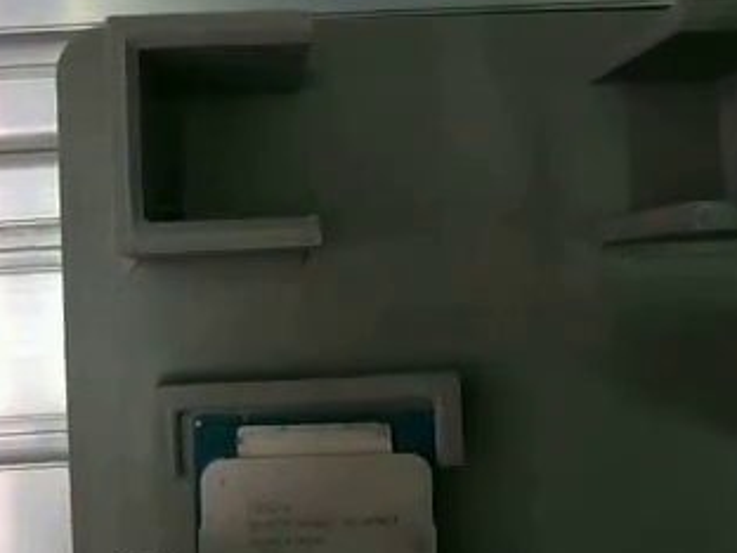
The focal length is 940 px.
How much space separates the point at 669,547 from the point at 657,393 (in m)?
0.03

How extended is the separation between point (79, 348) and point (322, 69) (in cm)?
7.4

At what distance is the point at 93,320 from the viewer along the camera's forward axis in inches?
7.13

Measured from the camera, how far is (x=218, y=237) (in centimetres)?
14.8

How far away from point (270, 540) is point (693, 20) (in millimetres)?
116

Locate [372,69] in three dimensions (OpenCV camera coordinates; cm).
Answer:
(0.0, -4.2, 18.9)

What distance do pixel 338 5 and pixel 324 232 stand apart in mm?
48

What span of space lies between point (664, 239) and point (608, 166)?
0.02 meters

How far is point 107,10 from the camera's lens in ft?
0.61

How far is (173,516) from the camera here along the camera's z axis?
0.592ft

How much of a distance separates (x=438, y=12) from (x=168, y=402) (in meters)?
0.10

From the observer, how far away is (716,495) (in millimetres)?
201

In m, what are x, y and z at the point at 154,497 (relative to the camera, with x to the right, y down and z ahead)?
(-0.042, 0.043, 0.182)

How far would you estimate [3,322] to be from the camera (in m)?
0.18

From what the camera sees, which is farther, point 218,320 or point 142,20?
point 218,320

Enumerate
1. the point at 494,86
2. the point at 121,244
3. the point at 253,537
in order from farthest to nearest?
the point at 494,86
the point at 253,537
the point at 121,244

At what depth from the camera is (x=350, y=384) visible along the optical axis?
177 mm

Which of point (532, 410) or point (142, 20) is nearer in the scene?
point (142, 20)

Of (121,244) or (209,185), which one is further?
(209,185)

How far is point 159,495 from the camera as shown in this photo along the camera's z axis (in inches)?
7.13

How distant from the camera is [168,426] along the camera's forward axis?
172mm

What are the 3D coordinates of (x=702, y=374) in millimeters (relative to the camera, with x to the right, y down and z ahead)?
(67, 20, 200)

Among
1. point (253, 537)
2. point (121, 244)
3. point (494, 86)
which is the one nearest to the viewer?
point (121, 244)
